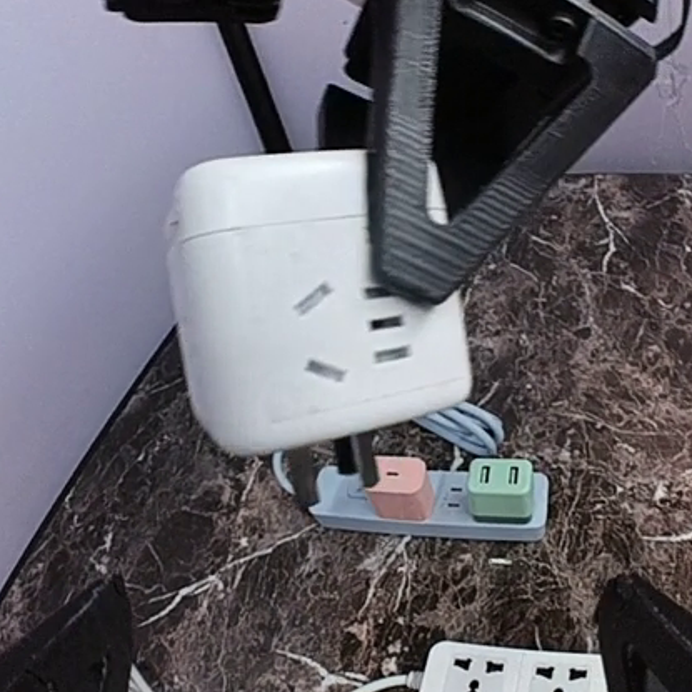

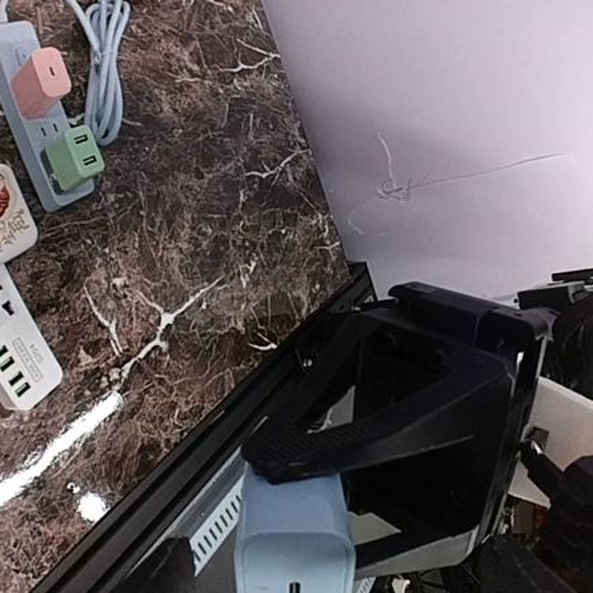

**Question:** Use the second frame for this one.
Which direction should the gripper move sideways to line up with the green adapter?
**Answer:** left

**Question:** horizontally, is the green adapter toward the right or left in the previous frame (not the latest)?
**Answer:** right

